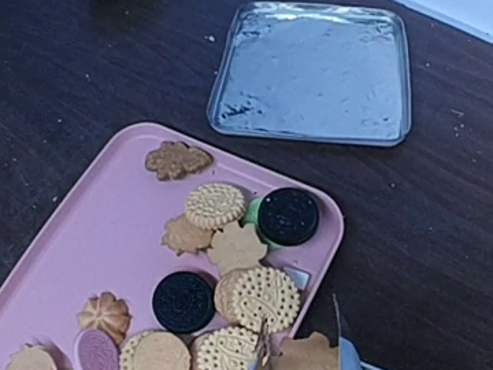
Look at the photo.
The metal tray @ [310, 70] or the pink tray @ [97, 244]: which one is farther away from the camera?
The metal tray.

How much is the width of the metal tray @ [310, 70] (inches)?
7 inches.

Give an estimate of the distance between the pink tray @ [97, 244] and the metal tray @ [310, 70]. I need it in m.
0.26 metres.

